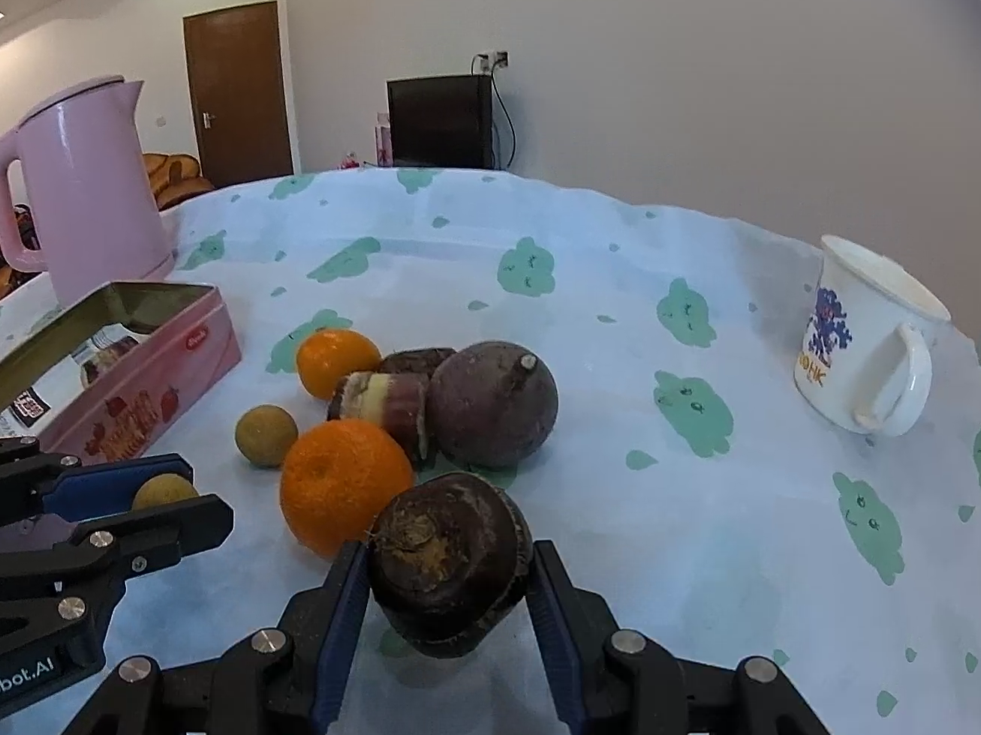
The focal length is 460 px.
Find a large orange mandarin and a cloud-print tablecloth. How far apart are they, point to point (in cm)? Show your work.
Large orange mandarin: at (344, 491), depth ≈ 13.7 cm
Cloud-print tablecloth: at (663, 517), depth ≈ 16.4 cm
Offset across the image ≈ 11.7 cm
Depth offset = 16.4 − 13.7 = 2.7 cm
Straight-line distance = √(offset across the image² + depth offset²) = √(11.7² + 2.7²) = 12.0 cm
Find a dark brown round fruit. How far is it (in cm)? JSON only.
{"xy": [450, 562], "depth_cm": 10.1}
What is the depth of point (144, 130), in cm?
269.1
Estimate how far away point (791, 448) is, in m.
0.191
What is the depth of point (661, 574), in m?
0.146
